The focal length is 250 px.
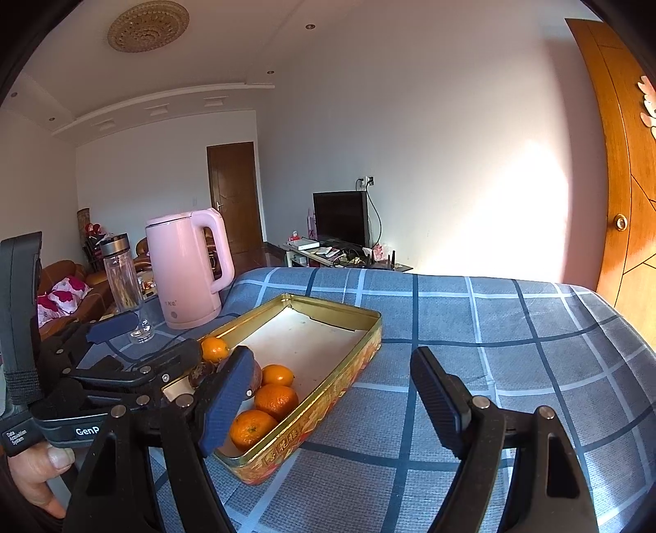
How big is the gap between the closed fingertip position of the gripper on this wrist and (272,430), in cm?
12.5

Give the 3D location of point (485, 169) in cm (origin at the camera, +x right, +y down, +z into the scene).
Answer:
(81.4, -59.4, 105.4)

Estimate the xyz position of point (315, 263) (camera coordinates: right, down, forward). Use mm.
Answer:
(-147, -168, 2291)

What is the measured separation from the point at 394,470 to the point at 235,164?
15.515ft

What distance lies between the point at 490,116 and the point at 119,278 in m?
1.586

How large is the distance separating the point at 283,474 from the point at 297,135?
10.560ft

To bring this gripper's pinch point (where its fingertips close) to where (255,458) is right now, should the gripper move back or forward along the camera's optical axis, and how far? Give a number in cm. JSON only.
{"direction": "forward", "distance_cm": 3.1}

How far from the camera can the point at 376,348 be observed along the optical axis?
355 mm

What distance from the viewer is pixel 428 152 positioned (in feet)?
4.376

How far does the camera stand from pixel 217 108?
3276mm

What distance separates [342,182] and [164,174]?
3230 millimetres

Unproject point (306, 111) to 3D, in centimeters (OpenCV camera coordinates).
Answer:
(-28.1, -194.0, 237.3)

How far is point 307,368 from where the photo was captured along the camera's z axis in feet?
1.062

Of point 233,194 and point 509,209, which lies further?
point 233,194

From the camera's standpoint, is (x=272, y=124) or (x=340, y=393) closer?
(x=340, y=393)

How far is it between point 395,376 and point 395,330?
0.345 feet

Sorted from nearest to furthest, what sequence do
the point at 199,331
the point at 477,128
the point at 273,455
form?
the point at 273,455
the point at 199,331
the point at 477,128

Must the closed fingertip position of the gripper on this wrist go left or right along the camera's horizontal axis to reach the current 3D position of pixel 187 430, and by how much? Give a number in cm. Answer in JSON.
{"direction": "left", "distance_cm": 5.0}

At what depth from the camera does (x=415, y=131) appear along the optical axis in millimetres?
1355

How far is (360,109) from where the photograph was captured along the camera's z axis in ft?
5.581

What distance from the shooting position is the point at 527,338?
0.993ft

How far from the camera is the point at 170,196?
11.279 ft

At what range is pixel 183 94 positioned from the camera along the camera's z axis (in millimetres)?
2411

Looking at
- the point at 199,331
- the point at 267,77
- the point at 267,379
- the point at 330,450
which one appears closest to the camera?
the point at 330,450

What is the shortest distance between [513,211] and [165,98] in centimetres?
433.1

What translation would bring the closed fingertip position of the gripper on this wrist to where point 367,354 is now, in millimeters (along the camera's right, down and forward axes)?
(47, 60, 195)

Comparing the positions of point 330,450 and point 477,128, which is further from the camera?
point 477,128
